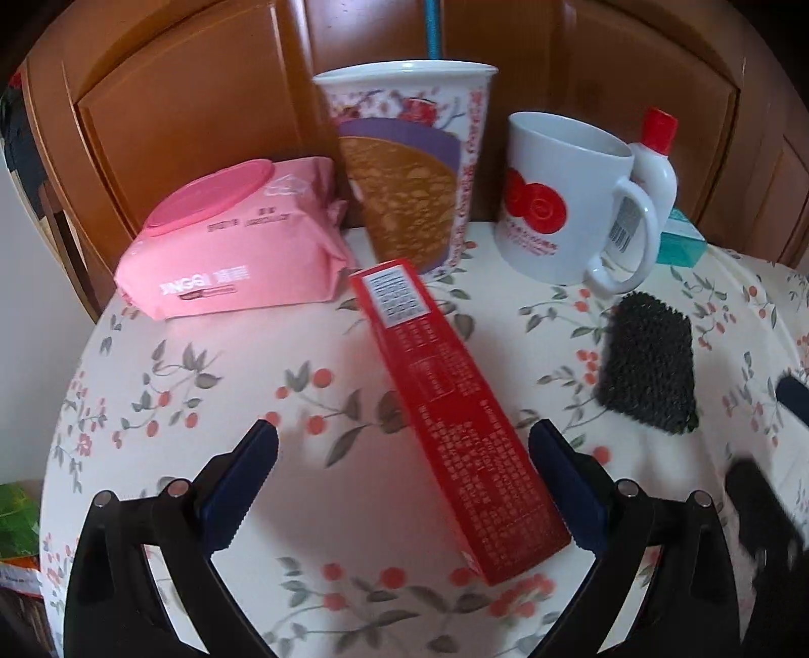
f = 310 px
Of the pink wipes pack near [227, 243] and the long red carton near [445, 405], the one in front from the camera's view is the long red carton.
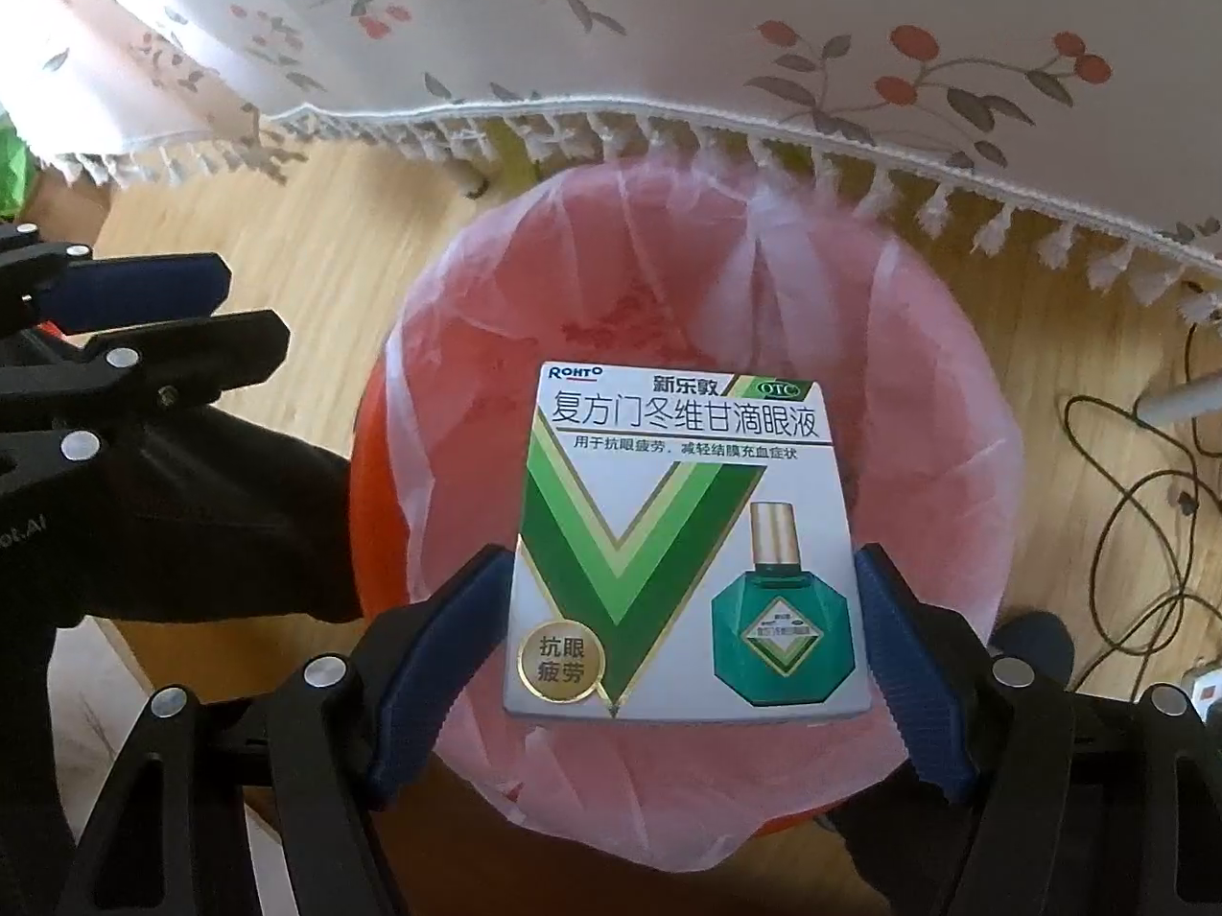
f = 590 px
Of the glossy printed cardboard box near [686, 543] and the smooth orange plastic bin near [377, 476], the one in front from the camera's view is the glossy printed cardboard box.
